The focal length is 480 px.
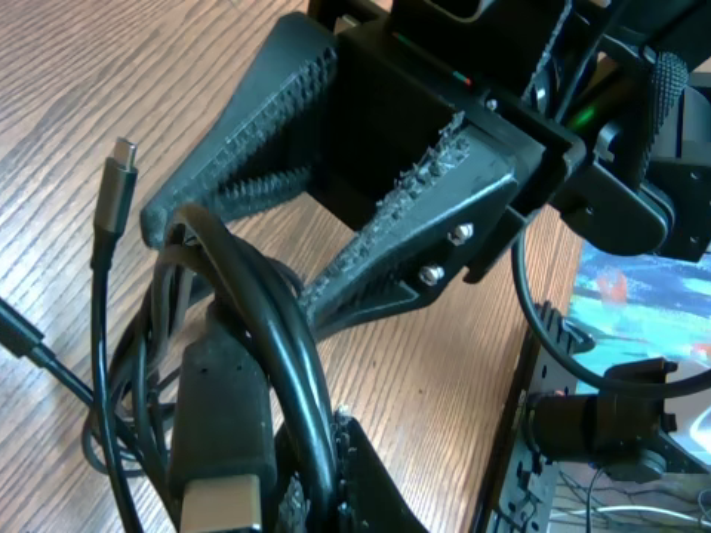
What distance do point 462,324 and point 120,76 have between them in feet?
1.289

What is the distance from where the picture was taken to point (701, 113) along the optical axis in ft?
0.653

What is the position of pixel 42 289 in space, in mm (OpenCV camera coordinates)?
(-200, 15, 294)

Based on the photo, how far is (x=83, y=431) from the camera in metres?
0.283

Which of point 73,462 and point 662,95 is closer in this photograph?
point 662,95

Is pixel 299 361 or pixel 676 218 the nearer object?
pixel 299 361

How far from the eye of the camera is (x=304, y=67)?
5.46 inches

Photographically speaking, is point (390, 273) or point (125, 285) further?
point (125, 285)

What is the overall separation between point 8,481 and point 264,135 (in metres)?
0.262

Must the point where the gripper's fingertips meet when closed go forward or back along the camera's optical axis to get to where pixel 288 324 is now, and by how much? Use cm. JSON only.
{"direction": "back", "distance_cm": 2.6}

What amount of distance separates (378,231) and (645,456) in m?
0.381

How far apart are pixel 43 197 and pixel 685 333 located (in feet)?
3.981

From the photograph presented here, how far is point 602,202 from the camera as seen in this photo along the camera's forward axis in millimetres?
184

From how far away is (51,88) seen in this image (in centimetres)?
32.9

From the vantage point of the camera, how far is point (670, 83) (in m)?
0.159

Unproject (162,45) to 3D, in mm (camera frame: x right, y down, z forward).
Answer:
(-162, -185, 392)

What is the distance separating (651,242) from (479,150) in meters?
0.101

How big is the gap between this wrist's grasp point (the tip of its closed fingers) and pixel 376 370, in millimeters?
344

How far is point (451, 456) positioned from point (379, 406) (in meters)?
0.095

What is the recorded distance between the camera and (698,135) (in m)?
0.190

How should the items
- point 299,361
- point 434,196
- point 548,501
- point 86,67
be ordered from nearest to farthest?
point 299,361, point 434,196, point 86,67, point 548,501

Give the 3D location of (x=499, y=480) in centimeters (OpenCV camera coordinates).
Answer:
(13.5, 20.1, 45.7)

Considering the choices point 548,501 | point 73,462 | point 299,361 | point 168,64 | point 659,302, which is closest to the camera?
point 299,361

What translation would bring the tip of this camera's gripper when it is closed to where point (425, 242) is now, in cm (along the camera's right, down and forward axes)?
(2.5, -4.0, 3.3)

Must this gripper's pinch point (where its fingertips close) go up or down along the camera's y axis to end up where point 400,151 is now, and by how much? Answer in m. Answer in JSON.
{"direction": "up", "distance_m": 0.071}

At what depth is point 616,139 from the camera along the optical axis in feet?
0.560

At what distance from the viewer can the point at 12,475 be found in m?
0.261
